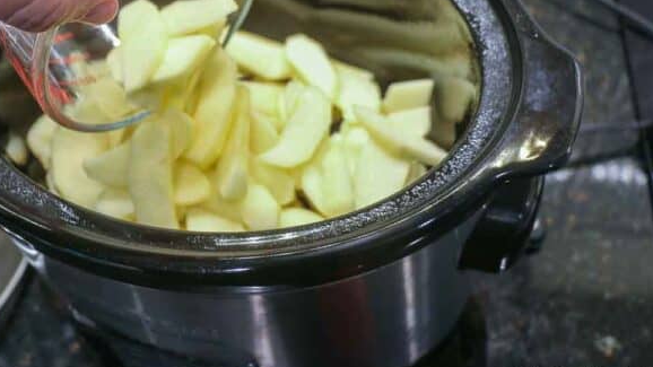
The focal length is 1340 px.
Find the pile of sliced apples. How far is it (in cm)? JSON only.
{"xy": [235, 129], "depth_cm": 66.1}
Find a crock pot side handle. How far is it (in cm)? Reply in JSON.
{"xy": [541, 112], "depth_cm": 57.6}
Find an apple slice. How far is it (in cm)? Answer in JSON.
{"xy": [212, 110], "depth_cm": 65.1}
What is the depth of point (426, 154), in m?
0.651
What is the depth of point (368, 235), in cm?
54.8
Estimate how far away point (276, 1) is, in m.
0.745
